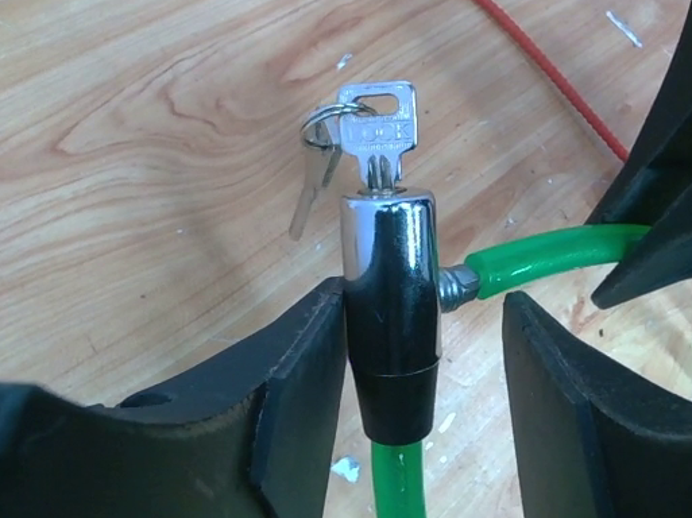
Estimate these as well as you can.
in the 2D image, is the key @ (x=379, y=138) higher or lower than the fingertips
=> higher
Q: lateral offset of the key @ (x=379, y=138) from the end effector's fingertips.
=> 0.4 inches to the left
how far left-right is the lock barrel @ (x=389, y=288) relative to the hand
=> 0.3 inches to the left
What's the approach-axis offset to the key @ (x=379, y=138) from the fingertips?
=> 0.6 inches
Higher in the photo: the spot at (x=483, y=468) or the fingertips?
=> the fingertips
